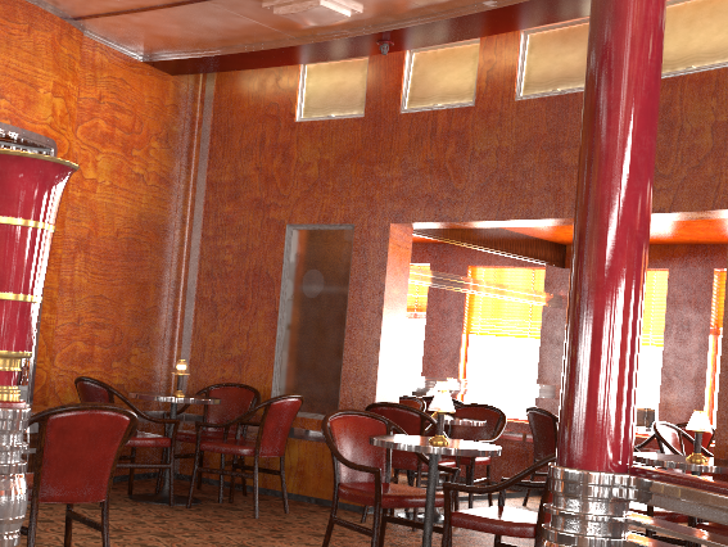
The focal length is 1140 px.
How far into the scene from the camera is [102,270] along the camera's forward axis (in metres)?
8.25

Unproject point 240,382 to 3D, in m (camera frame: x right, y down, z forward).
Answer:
(-0.95, 0.84, 8.77)

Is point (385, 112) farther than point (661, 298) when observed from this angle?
No

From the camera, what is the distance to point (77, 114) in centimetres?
792

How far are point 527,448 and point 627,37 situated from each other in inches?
282

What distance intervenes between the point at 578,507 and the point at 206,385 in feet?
20.5

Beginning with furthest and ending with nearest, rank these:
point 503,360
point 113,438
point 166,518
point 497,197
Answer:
1. point 503,360
2. point 497,197
3. point 166,518
4. point 113,438

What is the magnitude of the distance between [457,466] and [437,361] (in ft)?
4.16

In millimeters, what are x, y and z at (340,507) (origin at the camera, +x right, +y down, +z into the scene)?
(-165, 1671, 8077)

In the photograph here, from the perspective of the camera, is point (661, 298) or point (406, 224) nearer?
point (406, 224)

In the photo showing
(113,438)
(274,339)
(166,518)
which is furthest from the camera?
(274,339)

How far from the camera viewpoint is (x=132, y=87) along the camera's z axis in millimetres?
8486

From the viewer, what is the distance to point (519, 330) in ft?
31.9

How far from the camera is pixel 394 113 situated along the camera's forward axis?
26.8 feet

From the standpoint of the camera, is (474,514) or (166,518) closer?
(474,514)

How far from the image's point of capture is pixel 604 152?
10.0 feet

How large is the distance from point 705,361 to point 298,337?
3354 mm

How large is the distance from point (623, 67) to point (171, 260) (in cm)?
639

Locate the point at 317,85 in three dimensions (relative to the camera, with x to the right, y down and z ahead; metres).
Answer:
(-0.35, -1.43, 8.70)

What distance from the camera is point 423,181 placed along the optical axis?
793cm

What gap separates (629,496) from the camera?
2.97 metres

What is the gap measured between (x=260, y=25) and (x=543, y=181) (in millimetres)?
2123

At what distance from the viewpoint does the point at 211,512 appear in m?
7.37
